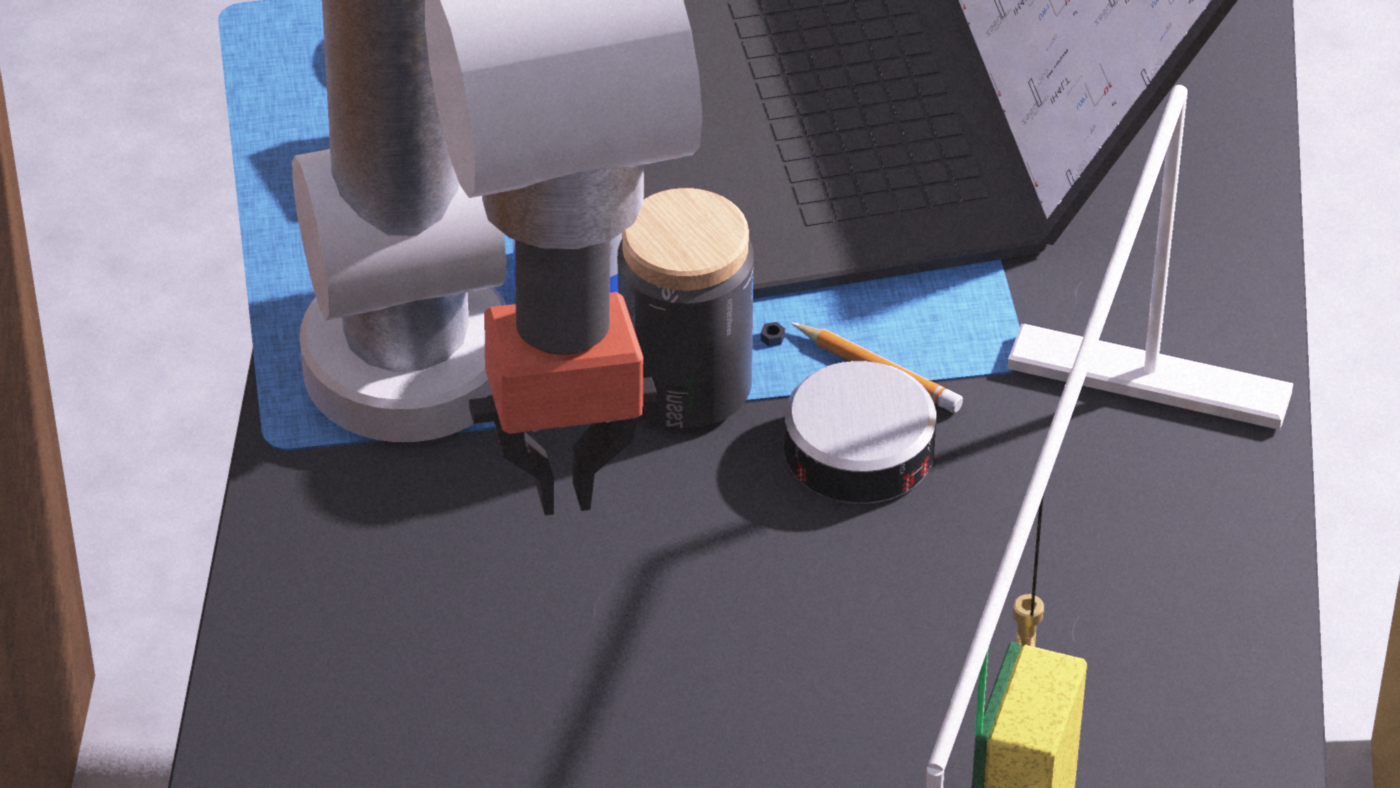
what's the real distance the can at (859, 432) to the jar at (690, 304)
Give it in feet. about 0.4 ft
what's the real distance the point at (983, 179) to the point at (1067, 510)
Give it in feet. about 0.8 ft
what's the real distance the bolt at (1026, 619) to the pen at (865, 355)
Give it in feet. about 1.0 ft
